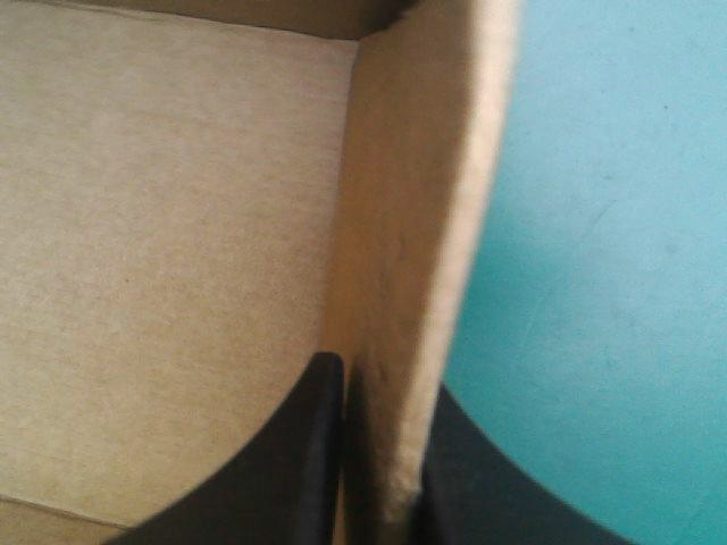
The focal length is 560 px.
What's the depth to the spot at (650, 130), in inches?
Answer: It's roughly 6.1 inches from the lens.
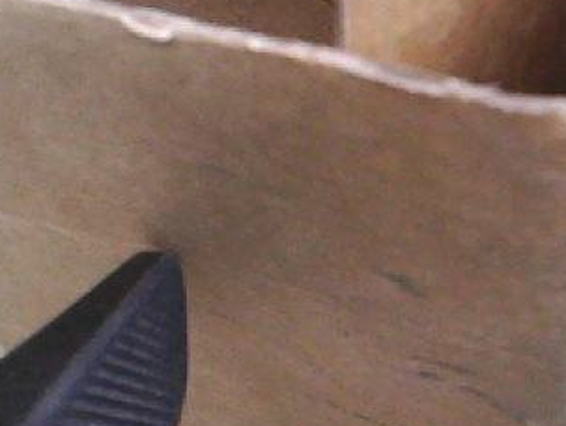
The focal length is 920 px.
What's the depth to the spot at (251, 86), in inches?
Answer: It's roughly 3.6 inches from the lens.
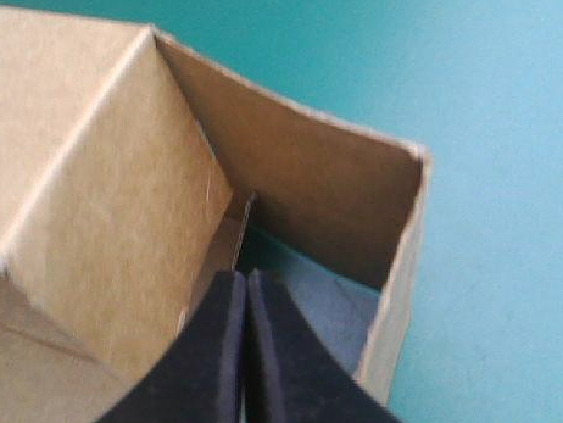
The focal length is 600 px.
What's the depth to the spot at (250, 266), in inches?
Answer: It's roughly 14.2 inches from the lens.
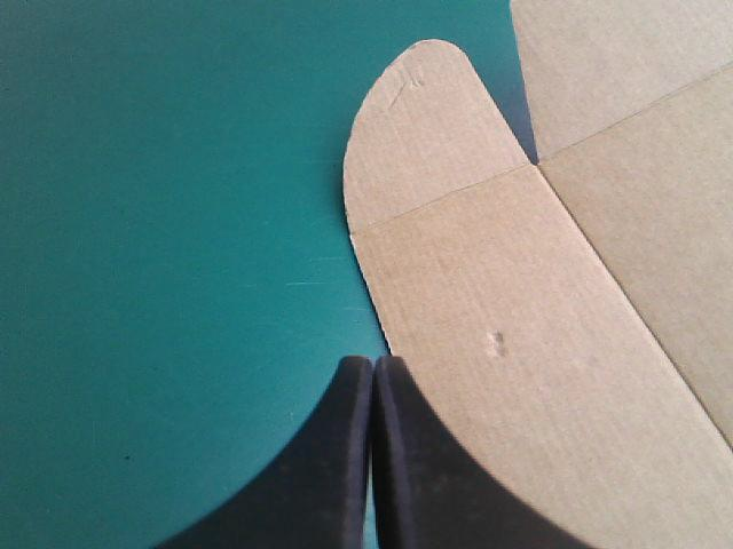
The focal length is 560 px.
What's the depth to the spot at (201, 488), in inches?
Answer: It's roughly 8.5 inches from the lens.
